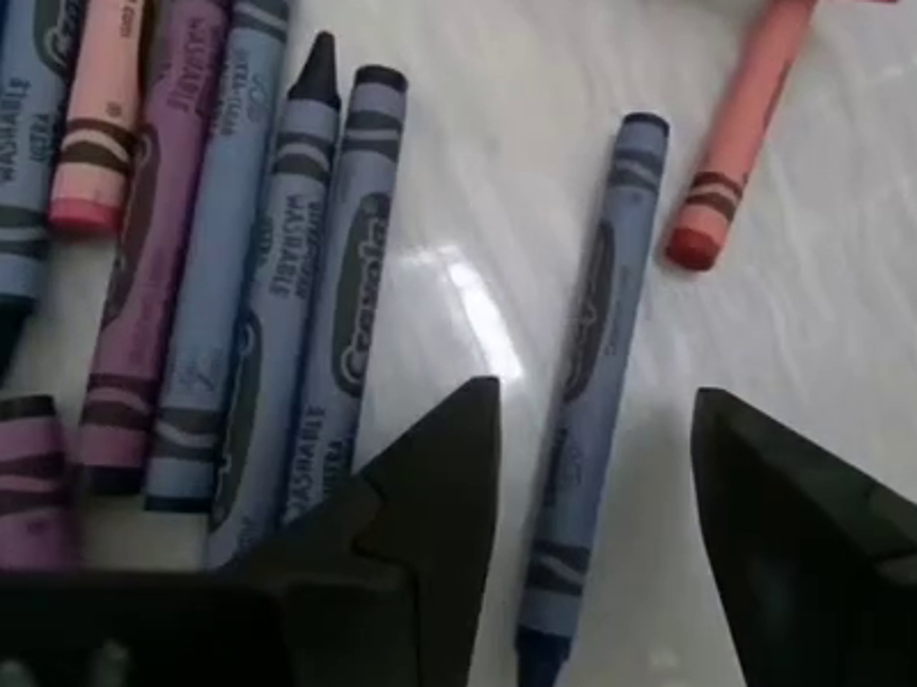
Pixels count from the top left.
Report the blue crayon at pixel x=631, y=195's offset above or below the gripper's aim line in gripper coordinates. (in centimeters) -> Shift 3 centimeters up.
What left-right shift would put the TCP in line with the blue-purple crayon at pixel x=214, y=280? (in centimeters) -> Looks like 5 centimeters to the left.
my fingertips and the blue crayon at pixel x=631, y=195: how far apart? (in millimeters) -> approx 35 millimeters
